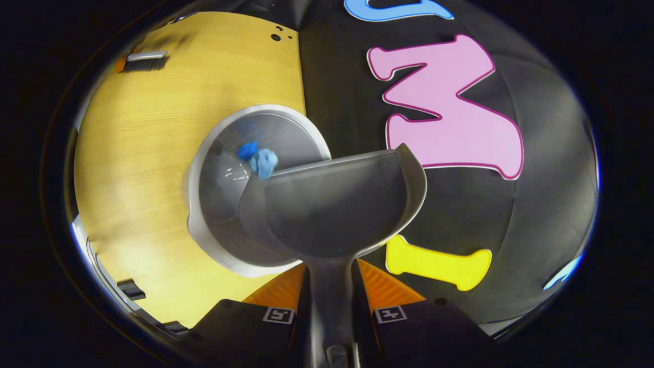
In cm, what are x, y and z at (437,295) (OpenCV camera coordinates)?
(31.6, 36.1, 34.4)

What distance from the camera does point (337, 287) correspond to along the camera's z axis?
0.099 meters

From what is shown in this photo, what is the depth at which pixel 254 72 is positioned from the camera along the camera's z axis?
434 mm

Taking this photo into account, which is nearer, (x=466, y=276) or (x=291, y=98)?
(x=466, y=276)

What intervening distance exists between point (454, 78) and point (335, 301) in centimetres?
42.7

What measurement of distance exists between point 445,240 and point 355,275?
34.9cm

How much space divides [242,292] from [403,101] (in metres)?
0.700

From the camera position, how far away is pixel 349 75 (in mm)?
402

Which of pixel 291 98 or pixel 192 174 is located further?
pixel 291 98

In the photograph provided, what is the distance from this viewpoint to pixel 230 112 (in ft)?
1.304

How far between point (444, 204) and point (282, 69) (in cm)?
70.3

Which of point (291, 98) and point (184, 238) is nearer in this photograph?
point (184, 238)

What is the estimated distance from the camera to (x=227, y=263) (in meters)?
0.169

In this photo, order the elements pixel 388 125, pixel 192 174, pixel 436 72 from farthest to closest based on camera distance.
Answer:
pixel 388 125
pixel 436 72
pixel 192 174

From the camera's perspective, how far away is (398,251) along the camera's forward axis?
17.08 inches

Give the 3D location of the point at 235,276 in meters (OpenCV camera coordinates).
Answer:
(-0.253, 0.287, 0.386)

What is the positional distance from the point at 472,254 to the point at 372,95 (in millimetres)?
492

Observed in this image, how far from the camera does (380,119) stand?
0.383 m

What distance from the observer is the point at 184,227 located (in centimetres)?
30.0

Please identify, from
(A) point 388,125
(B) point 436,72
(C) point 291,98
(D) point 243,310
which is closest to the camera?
(D) point 243,310

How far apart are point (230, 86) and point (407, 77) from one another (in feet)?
1.508

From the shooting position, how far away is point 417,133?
329 mm

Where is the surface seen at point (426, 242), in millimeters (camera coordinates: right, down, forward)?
(243, 162, 370)
